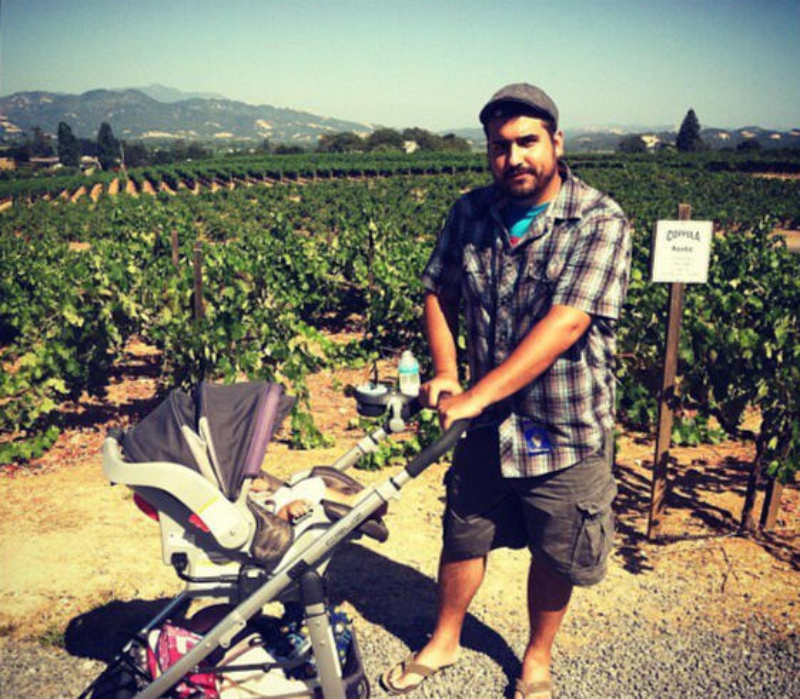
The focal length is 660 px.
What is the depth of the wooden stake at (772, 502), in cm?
409.0
